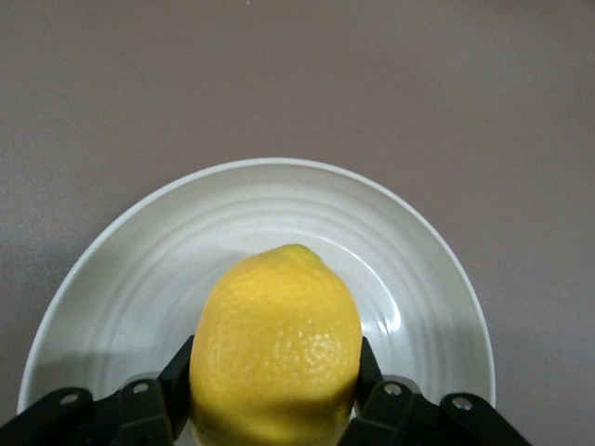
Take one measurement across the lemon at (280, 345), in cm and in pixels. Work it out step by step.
Actual span ~ 5.8 cm
Edges: (192, 345), (361, 345)
Apparent span = 361 - 192 = 169 px
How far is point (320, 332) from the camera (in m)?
0.116
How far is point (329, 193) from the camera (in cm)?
17.7
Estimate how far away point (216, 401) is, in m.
0.112
